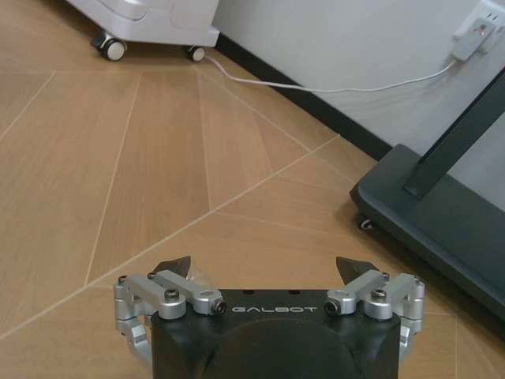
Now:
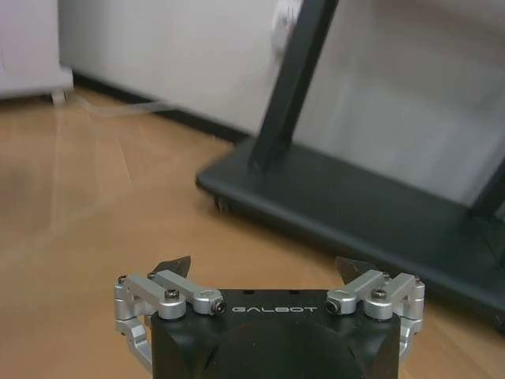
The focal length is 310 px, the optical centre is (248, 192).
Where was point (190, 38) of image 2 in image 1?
[350, 23]
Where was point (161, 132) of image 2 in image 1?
[290, 118]
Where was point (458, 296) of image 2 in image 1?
out of view
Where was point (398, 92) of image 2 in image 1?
out of view
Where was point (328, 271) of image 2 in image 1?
[486, 339]
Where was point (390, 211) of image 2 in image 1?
out of view
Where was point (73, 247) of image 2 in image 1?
[239, 245]
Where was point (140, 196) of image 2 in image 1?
[286, 193]
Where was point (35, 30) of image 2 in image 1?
out of view
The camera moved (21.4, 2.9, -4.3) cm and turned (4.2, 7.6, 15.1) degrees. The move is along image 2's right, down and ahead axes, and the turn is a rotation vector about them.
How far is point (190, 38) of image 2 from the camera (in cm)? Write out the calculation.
In image 1: (350, 23)
Lens distortion: small
Without the rotation = (350, 23) rotated by (-4.2, -7.6, -15.1) degrees = (262, 41)
Shift in x = 262 - 190 = 72 px
Pixels from centre = 262 - 248 = 14 px
Depth = (focal length * move right - pixels from centre * move ahead) / shift = (310 * 21.4 - 14 * (-4.3)) / 72 = (6634 - (-60.2)) / 72 = 6694.2 / 72 = 93.0 cm
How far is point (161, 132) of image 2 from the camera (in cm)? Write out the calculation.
In image 1: (290, 118)
Lens distortion: small
Without the rotation = (290, 118) rotated by (-4.2, -7.6, -15.1) degrees = (231, 139)
Shift in x = 231 - 161 = 70 px
Pixels from centre = 231 - 248 = -17 px
Depth = (focal length * move right - pixels from centre * move ahead) / shift = (310 * 21.4 - (-17) * (-4.3)) / 70 = (6634 - 73.1) / 70 = 6560.9 / 70 = 93.7 cm
